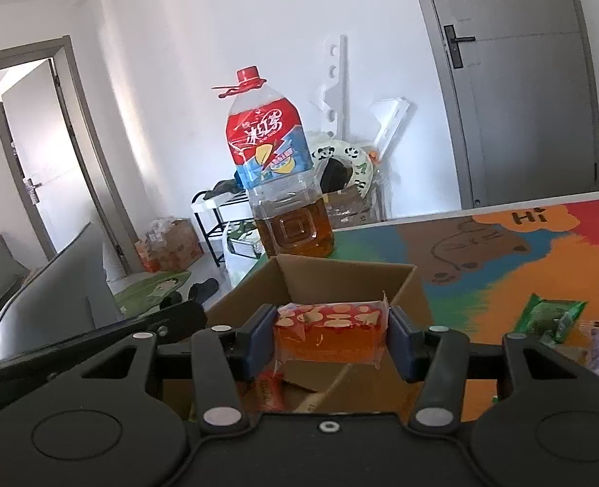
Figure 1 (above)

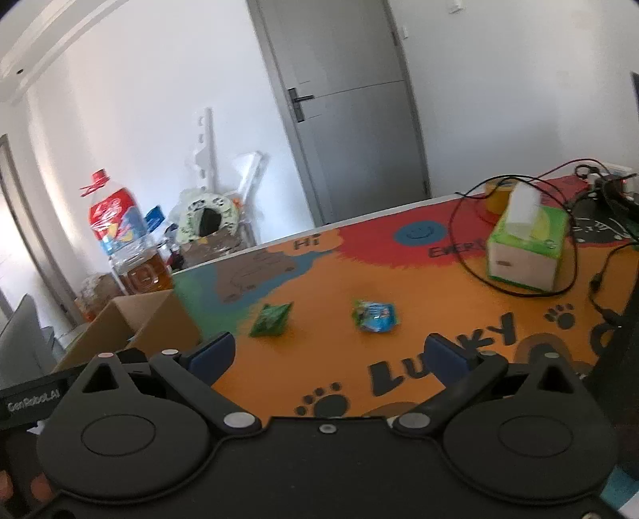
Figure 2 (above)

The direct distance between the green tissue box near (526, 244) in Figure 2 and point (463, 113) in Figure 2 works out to one thousand one hundred seventy-seven millimetres.
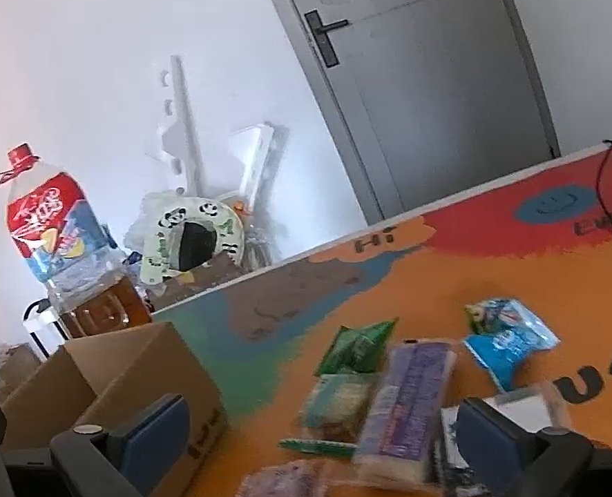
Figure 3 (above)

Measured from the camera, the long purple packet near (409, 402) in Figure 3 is two hundred ninety millimetres away.
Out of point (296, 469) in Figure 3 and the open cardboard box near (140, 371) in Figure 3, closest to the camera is point (296, 469) in Figure 3.
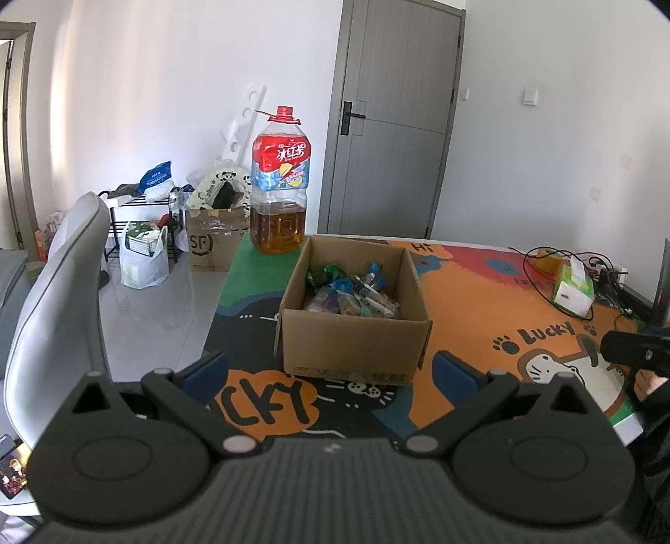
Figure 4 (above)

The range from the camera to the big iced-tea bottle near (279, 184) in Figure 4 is five hundred fifty millimetres.
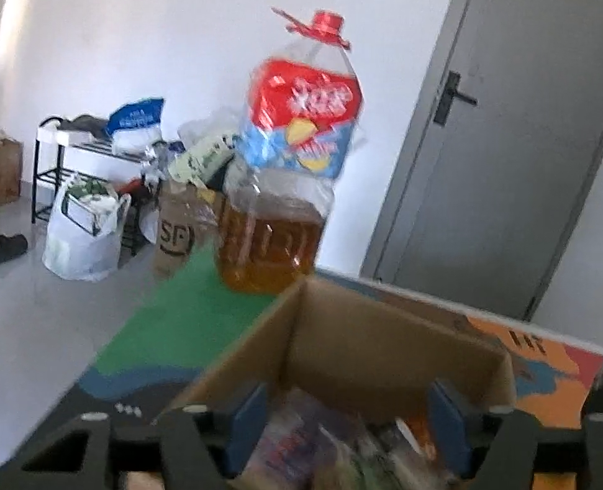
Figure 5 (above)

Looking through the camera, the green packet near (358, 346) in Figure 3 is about three hundred seventy millimetres away.
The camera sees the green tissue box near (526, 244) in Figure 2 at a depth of two hundred eighty-six millimetres.
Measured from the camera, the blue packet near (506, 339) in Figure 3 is two hundred ninety-seven millimetres away.
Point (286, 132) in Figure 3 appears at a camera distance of one thousand nine hundred seventy-five millimetres.
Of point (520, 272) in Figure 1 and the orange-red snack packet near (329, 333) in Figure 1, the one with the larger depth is point (520, 272) in Figure 1.
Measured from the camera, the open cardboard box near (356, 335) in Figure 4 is three hundred four millimetres away.
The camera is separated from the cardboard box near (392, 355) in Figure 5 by three hundred five millimetres.
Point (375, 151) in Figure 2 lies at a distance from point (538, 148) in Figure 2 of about one thousand two hundred thirty-three millimetres.
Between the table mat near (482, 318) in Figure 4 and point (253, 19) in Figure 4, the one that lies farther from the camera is point (253, 19) in Figure 4.
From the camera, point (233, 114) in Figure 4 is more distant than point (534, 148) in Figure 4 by five hundred sixty-four millimetres.
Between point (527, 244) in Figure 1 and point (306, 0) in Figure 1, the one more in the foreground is point (527, 244) in Figure 1.
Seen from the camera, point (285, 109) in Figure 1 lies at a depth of four hundred forty-nine millimetres.
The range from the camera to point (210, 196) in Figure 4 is one thousand six hundred forty millimetres.
